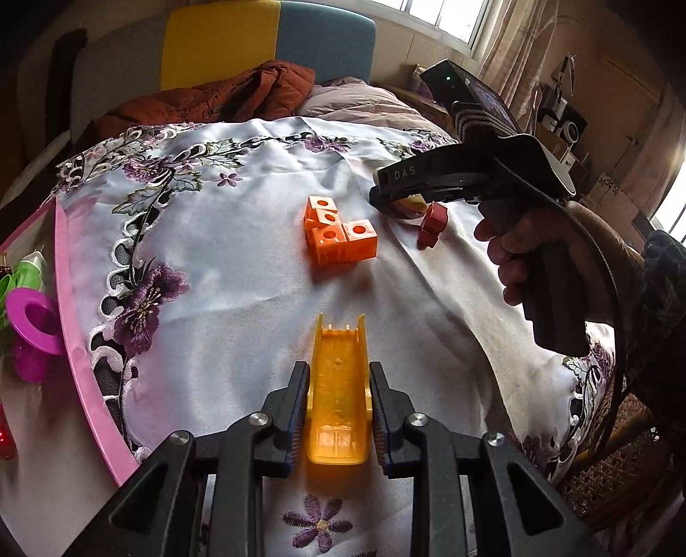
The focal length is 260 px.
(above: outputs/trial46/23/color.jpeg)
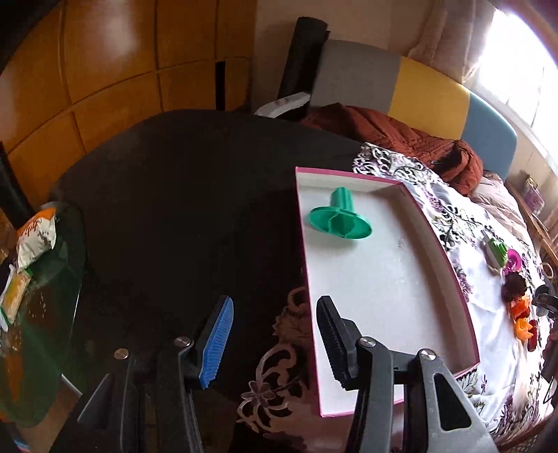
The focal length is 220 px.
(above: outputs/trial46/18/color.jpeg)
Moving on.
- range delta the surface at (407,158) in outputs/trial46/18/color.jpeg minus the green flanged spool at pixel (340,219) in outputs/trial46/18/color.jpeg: 6.2 in
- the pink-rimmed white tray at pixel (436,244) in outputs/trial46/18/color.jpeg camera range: 8.9 in
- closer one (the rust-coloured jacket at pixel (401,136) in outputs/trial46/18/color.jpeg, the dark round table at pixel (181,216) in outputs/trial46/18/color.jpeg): the dark round table
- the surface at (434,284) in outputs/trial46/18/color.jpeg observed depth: 8.4 in
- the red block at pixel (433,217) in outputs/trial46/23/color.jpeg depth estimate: 7.8 in
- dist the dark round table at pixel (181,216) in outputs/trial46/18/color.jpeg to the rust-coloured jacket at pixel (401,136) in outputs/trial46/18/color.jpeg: 31.6 in
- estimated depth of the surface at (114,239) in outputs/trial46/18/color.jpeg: 9.2 in
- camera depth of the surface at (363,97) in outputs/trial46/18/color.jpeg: 29.5 in
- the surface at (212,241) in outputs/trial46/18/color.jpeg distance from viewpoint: 9.5 in
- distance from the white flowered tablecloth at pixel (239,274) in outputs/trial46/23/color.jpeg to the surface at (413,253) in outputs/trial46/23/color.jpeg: 5.3 in
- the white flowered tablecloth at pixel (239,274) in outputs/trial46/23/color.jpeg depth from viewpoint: 6.1 in
